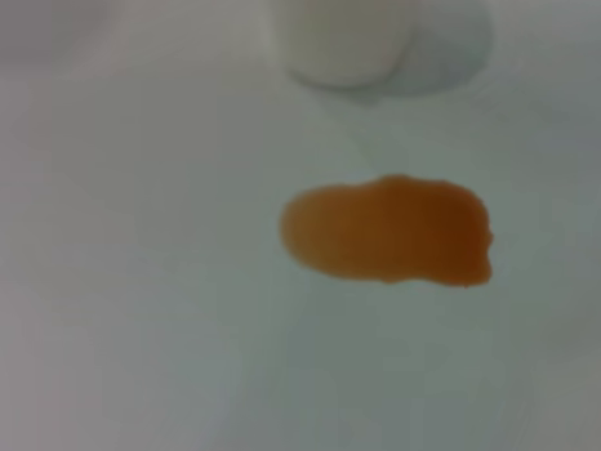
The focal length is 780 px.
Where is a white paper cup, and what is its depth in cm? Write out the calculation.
Location: (334, 40)
Endpoints: (274, 41), (408, 41)
Size in pixels = 408 − 274 = 134 px
Real size ≈ 4.7 cm
Depth = focal length × real size / size in pixels = 780 × 4.7 / 134 = 27.4 cm
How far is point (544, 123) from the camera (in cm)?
28.6
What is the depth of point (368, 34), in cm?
25.7
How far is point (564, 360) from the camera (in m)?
0.240
